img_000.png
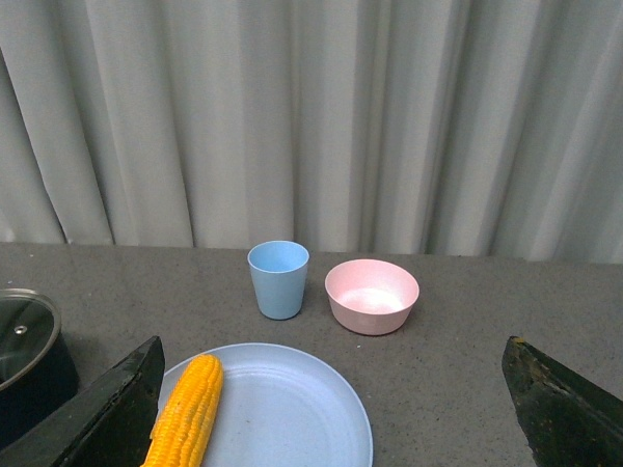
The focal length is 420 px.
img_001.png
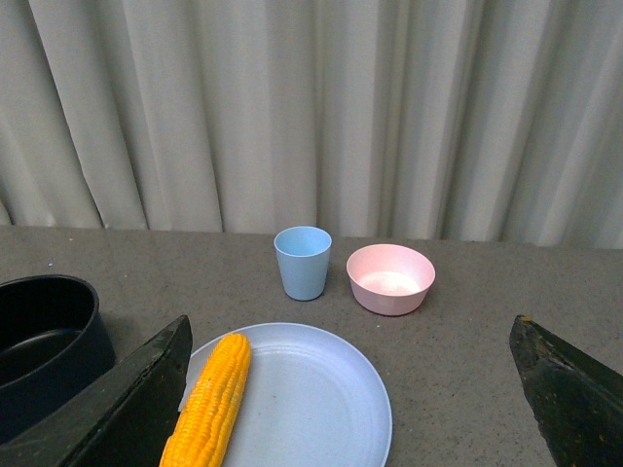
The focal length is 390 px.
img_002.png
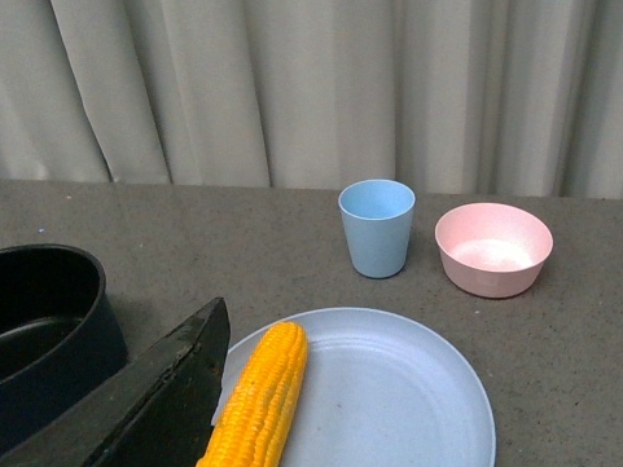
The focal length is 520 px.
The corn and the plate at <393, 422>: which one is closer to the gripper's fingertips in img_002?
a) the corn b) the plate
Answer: a
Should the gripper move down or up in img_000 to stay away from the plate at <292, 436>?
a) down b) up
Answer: b
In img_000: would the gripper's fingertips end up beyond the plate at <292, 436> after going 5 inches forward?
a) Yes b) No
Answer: b
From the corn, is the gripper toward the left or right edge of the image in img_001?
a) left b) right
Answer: b
